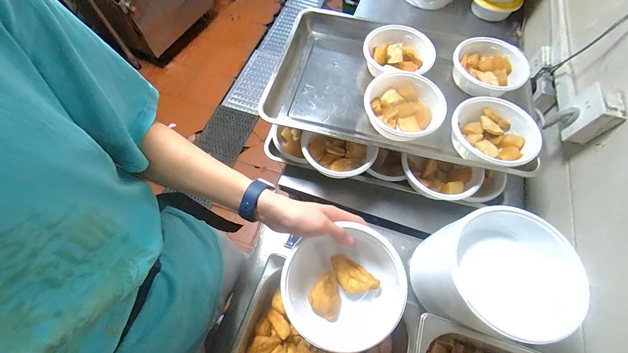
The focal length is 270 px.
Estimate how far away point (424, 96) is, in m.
0.569
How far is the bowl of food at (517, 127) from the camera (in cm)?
56.8
